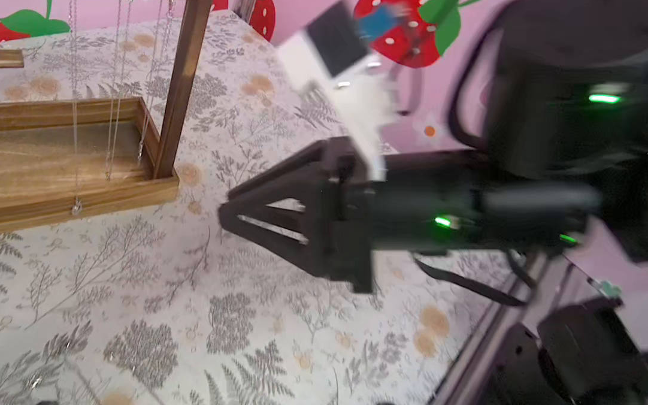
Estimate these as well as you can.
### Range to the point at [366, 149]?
Its depth is about 22.5cm.

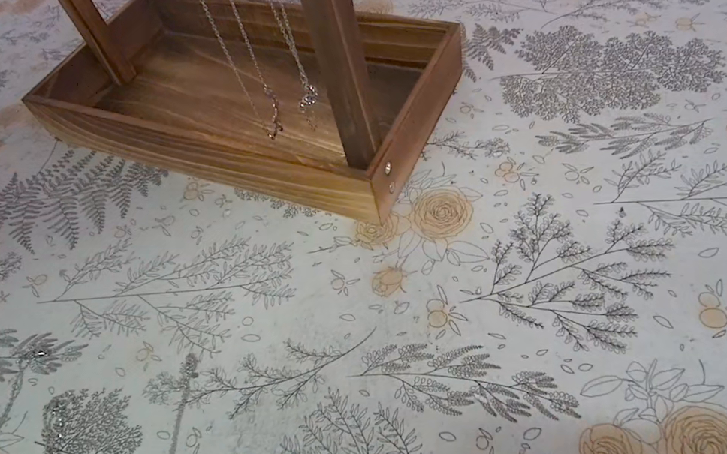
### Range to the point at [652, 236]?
Its depth is about 27.3cm.

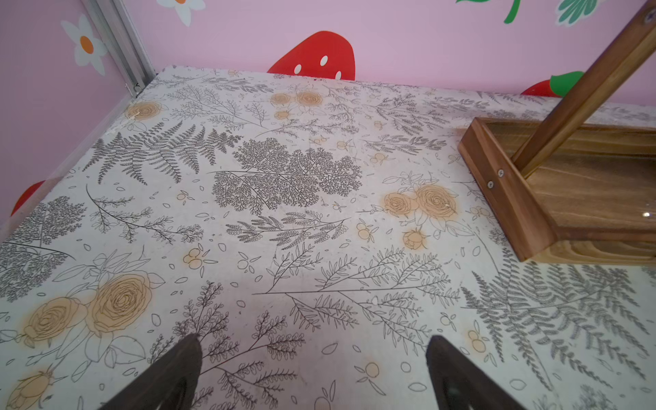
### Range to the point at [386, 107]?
Its depth is about 32.1cm.

